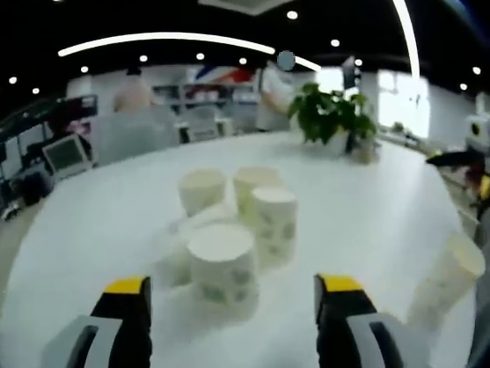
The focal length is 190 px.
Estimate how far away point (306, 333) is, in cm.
12.7
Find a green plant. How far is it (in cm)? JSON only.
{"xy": [325, 114], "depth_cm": 56.3}
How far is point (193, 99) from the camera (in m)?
4.716
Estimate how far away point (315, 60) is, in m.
4.143
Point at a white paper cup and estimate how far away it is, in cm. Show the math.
Location: (203, 186)
Opposite edges: (180, 199), (226, 177)
Size in pixels = √((226 - 180)² + (199 - 177)²) = 51 px
Physical size ≈ 6.7 cm
Distance = focal length · physical size / size in pixels = 190 · 6.7 / 51 = 25.0 cm
